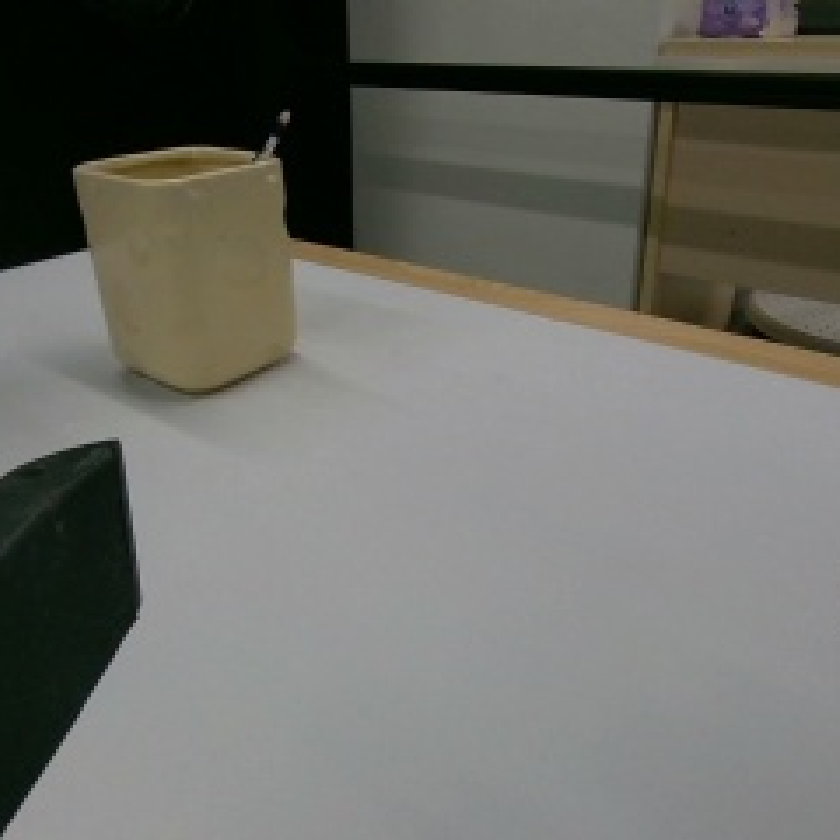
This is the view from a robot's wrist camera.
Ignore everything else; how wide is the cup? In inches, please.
3.9
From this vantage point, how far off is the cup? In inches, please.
14.1
